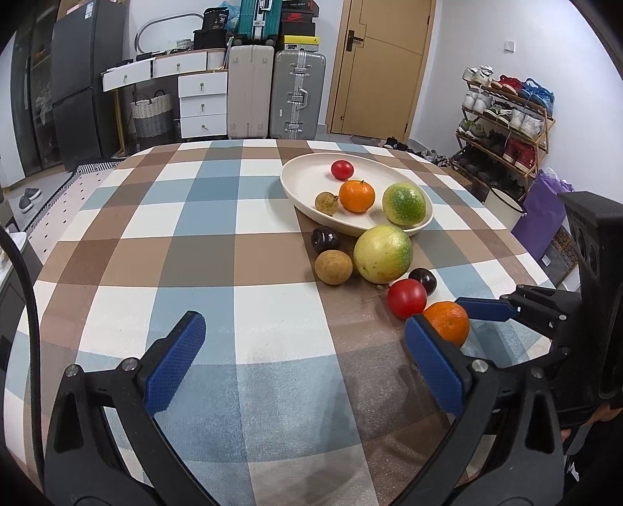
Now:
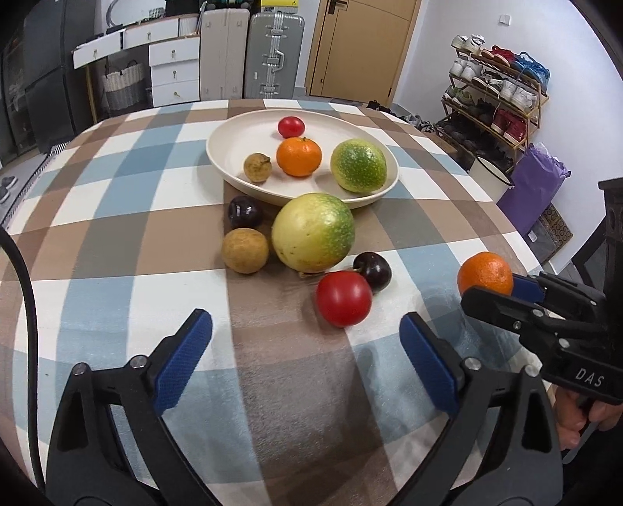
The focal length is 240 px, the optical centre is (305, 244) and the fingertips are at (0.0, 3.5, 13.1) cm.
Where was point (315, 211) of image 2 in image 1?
[389, 237]
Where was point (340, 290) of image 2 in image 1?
[406, 293]
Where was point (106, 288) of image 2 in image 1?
[203, 296]
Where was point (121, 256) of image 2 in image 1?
[215, 270]
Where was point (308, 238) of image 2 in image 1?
[386, 256]
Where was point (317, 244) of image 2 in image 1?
[392, 260]
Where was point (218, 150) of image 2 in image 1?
[288, 187]
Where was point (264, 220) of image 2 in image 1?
[340, 246]
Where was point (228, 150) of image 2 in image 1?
[294, 186]
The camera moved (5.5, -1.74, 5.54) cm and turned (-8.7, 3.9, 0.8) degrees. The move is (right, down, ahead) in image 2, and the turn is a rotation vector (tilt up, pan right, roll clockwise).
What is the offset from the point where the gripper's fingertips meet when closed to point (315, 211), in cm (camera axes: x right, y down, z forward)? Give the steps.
In image 1: (389, 237)
Lens distortion: too large to triangulate
Depth ≈ 15.2 cm
Right of the camera = (x − centre x) × depth / focal length = (315 − 305) × 15.2 / 240 = 0.6 cm
Down from the camera = (y − centre y) × depth / focal length = (211 − 244) × 15.2 / 240 = -2.1 cm
From the fingertips = (right, down, depth) − fingertips = (0.6, -2.1, 15.2) − (0.0, 3.5, 13.1) = (0.6, -5.6, 2.1) cm
Between the fingers? no
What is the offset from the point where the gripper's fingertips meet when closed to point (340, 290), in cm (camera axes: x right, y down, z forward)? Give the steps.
In image 1: (406, 293)
Lens distortion: too large to triangulate
Depth ≈ 14.6 cm
Right of the camera = (x − centre x) × depth / focal length = (340 − 305) × 14.6 / 240 = 2.1 cm
Down from the camera = (y − centre y) × depth / focal length = (290 − 244) × 14.6 / 240 = 2.8 cm
From the fingertips = (right, down, depth) − fingertips = (2.1, 2.8, 14.6) − (0.0, 3.5, 13.1) = (2.1, -0.7, 1.5) cm
Between the fingers? no
